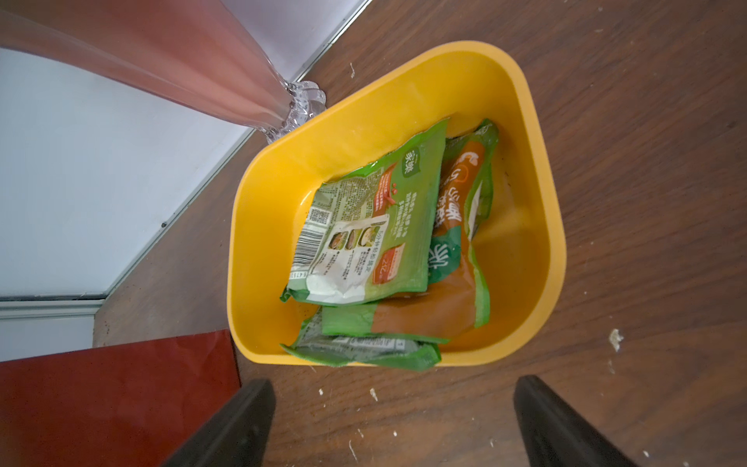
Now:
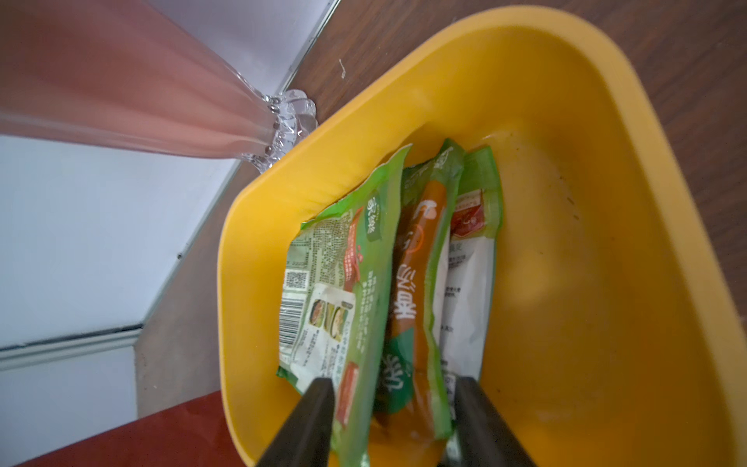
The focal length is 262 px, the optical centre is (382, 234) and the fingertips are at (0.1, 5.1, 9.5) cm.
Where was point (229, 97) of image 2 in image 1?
[261, 76]
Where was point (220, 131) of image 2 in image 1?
[250, 100]
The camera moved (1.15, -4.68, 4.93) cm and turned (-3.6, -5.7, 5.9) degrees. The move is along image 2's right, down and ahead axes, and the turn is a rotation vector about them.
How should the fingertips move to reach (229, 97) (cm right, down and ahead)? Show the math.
In image 1: (261, 76)
Lens distortion: small
With the camera's turn undone = (261, 76) rotated by (3.6, 5.7, -5.9) degrees = (271, 72)
Shift in x = 271 - 229 = 42 px
Pixels from centre = 271 - 382 = -111 px
Depth = (focal length * move right - pixels from centre * move ahead) / shift = (262 * 1.15 - (-111) * 4.93) / 42 = (301.3 - (-547.23)) / 42 = 848.53 / 42 = 20.2 cm
Right of the camera ~ -11.9 cm
Down from the camera ~ -9.9 cm
Offset = (right, down, depth) - fingertips = (-11.9, -9.9, 20.2) - (0.1, 5.1, 9.5) = (-12.0, -15.0, 10.7) cm
Between the fingers? no
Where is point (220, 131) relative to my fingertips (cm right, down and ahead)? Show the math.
In image 1: (250, 100)
Lens distortion: small
With the camera's turn undone = (250, 100) rotated by (3.6, 5.7, -5.9) degrees = (264, 98)
Shift in x = 264 - 220 = 44 px
Pixels from centre = 264 - 382 = -118 px
Depth = (focal length * move right - pixels from centre * move ahead) / shift = (262 * 1.15 - (-118) * 4.93) / 44 = (301.3 - (-581.74)) / 44 = 883.04 / 44 = 20.1 cm
Right of the camera ~ -12.5 cm
Down from the camera ~ -7.4 cm
Offset = (right, down, depth) - fingertips = (-12.5, -7.4, 20.1) - (0.1, 5.1, 9.5) = (-12.6, -12.5, 10.6) cm
Between the fingers? no
